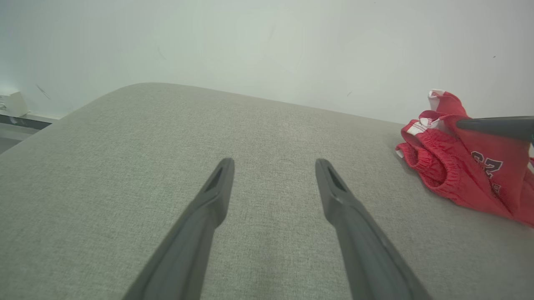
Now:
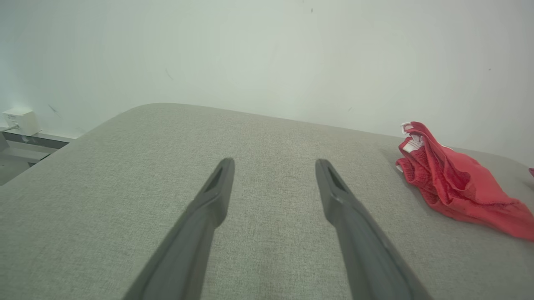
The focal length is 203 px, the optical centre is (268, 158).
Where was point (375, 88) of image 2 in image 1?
[376, 71]
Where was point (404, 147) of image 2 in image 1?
[409, 130]
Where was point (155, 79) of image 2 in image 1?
[147, 58]
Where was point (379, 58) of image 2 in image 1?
[382, 40]
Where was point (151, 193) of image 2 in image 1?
[138, 174]
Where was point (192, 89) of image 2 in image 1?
[185, 69]
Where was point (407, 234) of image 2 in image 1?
[405, 220]
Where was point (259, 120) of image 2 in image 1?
[255, 102]
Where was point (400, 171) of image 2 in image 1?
[400, 156]
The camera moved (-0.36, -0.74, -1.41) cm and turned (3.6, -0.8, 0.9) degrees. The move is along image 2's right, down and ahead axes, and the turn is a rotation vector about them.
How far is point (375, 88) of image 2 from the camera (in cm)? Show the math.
In image 1: (376, 71)
Lens distortion: small
Without the rotation = (376, 71) rotated by (-3.6, 0.8, -0.9) degrees = (376, 83)
Parallax in y = 83 − 88 = -5 px, too small to triangulate
Depth by eye ≈ 62.9 cm
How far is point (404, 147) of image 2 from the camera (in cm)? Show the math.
In image 1: (409, 130)
Lens distortion: small
Without the rotation = (409, 130) rotated by (-3.6, 0.8, -0.9) degrees = (412, 140)
Parallax in x = 412 − 404 = 8 px, too small to triangulate
Depth by eye ≈ 33.0 cm
